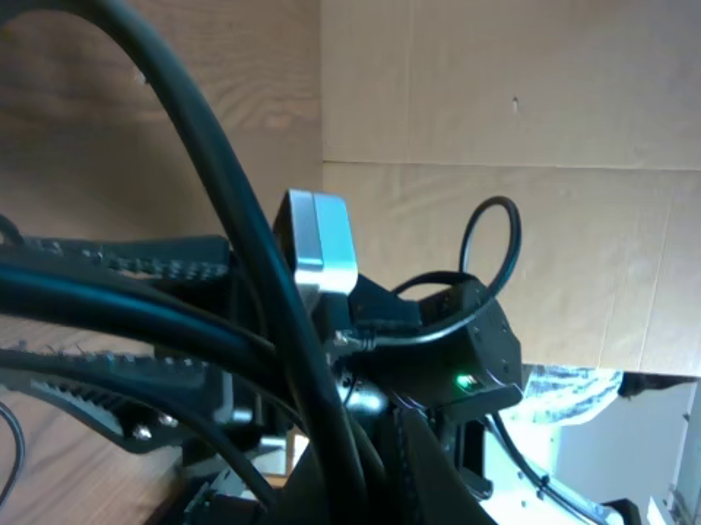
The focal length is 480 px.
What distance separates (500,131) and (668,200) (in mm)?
334

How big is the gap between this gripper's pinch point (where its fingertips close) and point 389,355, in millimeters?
136

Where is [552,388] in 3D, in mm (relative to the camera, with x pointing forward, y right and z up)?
(1049, 459, -287)

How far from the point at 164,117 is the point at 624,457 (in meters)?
4.13

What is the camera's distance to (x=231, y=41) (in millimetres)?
577

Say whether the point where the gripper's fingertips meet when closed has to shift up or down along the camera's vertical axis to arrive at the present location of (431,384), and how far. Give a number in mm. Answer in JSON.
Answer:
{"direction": "down", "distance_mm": 25}

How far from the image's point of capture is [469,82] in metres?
0.86

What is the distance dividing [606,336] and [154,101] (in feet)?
2.98

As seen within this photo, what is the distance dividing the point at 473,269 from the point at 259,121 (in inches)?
20.29

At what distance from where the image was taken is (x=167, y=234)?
476mm

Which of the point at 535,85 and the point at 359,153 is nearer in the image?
the point at 535,85

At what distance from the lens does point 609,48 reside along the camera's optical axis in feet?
2.62

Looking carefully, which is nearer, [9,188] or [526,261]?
[9,188]

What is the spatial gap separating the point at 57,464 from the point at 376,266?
2.325 ft

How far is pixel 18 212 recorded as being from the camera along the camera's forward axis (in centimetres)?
31.7

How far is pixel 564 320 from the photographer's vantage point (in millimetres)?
943

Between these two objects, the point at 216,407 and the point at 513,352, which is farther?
the point at 513,352

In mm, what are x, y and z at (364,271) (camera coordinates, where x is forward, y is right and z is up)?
(1009, 31, -20)

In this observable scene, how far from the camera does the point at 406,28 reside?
86.4 cm

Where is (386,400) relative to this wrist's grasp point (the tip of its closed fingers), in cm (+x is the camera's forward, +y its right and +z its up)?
(14.3, 1.5, -3.6)

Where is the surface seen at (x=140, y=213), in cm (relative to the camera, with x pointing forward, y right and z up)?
(43.8, -18.9, 4.4)

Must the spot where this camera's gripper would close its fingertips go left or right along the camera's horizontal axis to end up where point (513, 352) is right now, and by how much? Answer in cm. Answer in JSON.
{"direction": "right", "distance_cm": 8.2}

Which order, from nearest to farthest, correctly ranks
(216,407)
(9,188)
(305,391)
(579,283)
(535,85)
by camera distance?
(305,391) → (216,407) → (9,188) → (535,85) → (579,283)

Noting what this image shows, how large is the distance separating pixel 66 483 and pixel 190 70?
1.295ft

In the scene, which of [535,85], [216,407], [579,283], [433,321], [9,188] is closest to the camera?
[216,407]

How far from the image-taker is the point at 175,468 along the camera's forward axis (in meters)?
0.51

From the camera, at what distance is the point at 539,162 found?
0.88 meters
